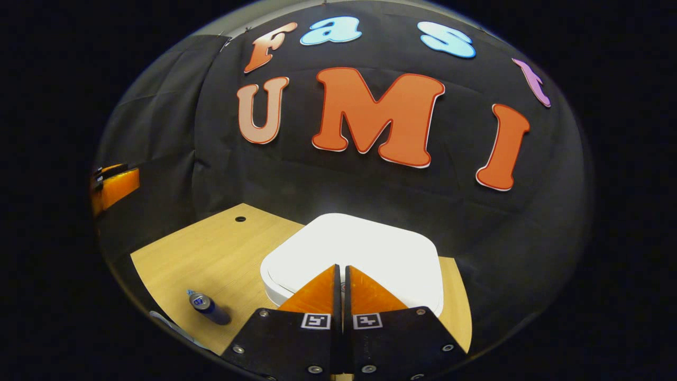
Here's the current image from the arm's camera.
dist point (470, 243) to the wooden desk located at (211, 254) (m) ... 0.90
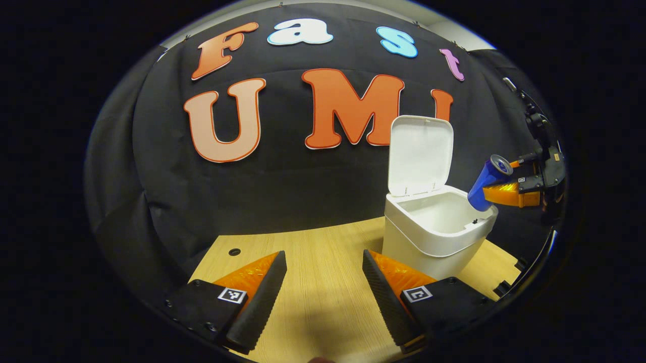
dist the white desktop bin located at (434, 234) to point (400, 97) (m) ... 0.55
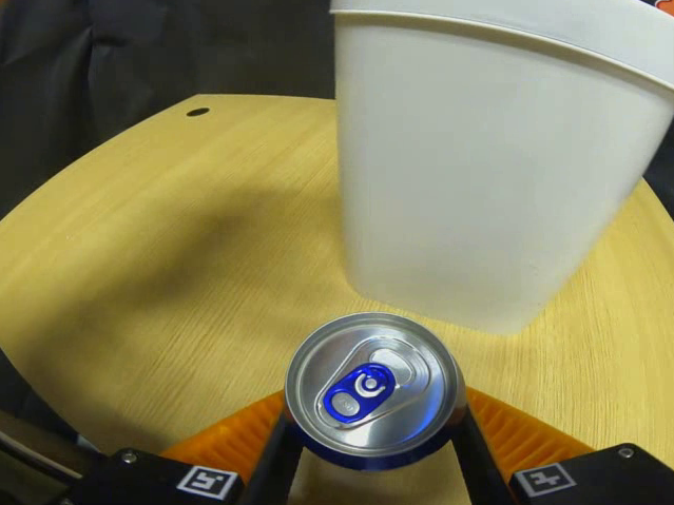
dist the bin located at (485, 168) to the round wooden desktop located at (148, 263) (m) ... 0.31
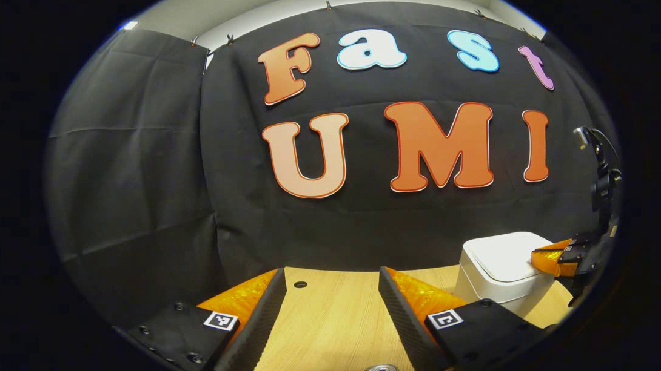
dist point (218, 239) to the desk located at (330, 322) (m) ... 0.57
